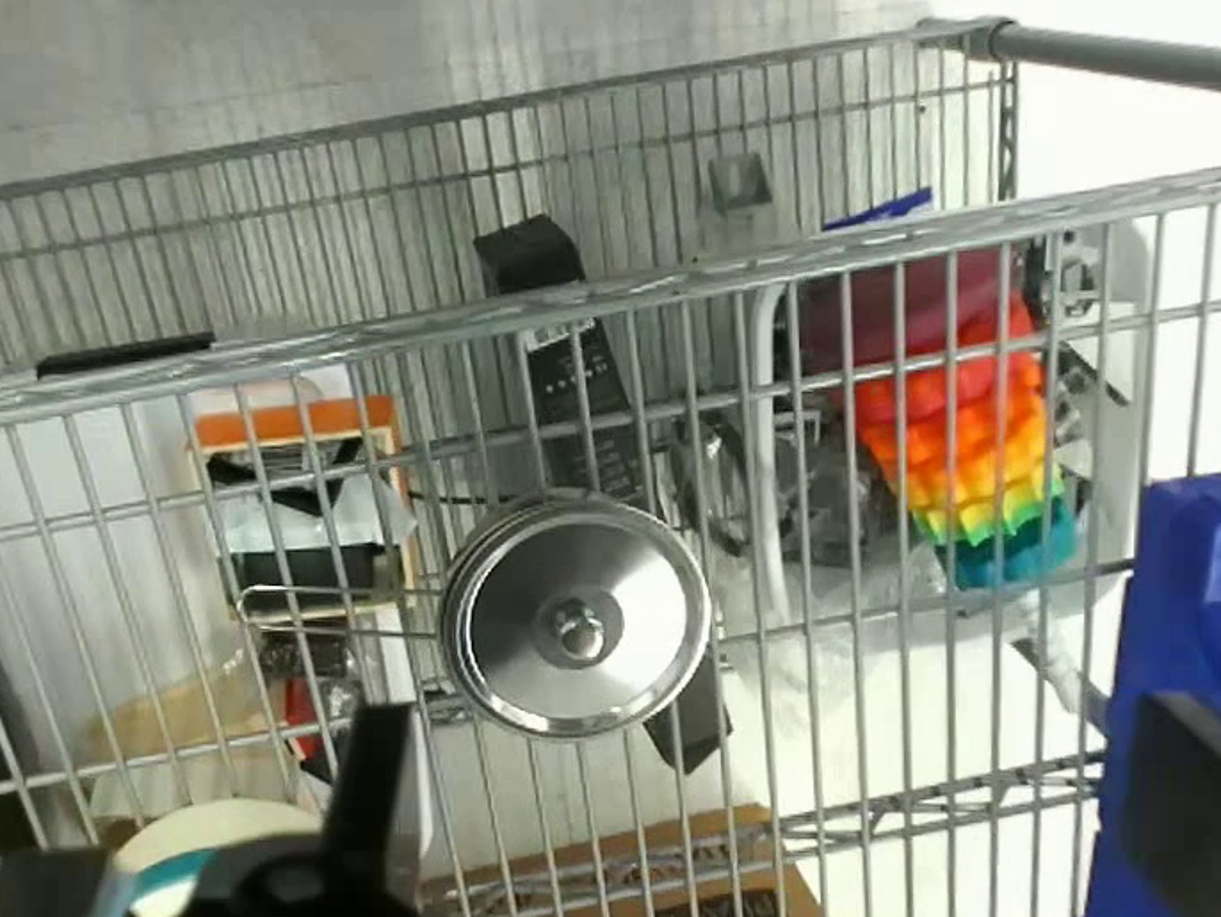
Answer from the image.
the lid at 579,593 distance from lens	19.2 inches.
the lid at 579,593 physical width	4.1 inches.
